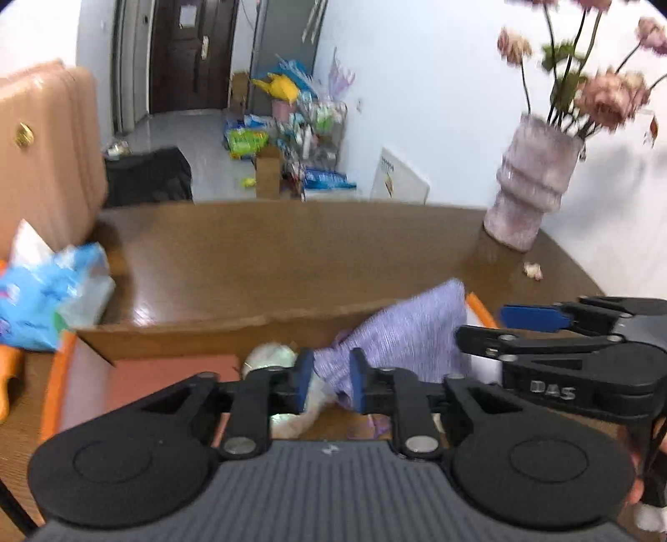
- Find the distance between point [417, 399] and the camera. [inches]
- 3.1 in.
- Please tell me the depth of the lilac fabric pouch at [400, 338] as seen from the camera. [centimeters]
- 22.0 cm.
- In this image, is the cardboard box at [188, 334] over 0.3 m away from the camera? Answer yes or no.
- No.
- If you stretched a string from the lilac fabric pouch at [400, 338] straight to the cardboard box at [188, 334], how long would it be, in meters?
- 0.150 m.
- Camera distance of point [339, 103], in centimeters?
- 176.3 cm.
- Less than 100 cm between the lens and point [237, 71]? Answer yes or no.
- No.
